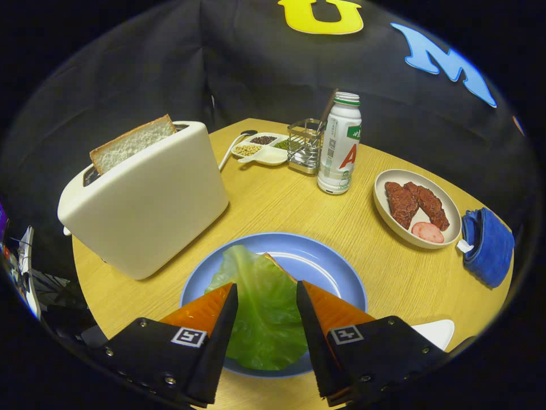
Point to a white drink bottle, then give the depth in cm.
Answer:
(340,146), 25.6 cm

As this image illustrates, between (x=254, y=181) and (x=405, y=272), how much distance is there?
0.340m

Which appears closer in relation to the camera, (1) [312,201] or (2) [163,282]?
(2) [163,282]

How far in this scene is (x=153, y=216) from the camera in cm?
18.8

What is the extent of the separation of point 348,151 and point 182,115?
81.0cm

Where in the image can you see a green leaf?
[263,319]

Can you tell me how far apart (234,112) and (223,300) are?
0.870 meters

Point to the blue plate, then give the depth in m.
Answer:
(322, 262), 0.228 m

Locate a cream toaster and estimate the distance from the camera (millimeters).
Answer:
[148, 205], 177 millimeters

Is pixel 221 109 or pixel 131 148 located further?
pixel 221 109

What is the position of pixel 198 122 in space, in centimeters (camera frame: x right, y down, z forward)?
(-9.6, -12.4, 20.7)

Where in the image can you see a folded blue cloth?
(490,245)

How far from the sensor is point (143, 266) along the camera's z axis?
198mm

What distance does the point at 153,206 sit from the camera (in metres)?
0.183

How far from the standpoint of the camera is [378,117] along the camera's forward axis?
17.79 inches

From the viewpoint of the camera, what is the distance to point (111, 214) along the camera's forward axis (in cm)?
13.8

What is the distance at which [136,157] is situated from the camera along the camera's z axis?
0.479 feet

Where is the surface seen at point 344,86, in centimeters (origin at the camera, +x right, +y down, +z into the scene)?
(22.7, -42.7, 43.8)

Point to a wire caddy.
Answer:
(305,147)

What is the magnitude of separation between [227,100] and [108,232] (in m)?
0.822

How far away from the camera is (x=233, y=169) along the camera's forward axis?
418mm

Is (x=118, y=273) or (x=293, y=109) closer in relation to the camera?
(x=118, y=273)

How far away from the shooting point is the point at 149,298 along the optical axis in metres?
0.196
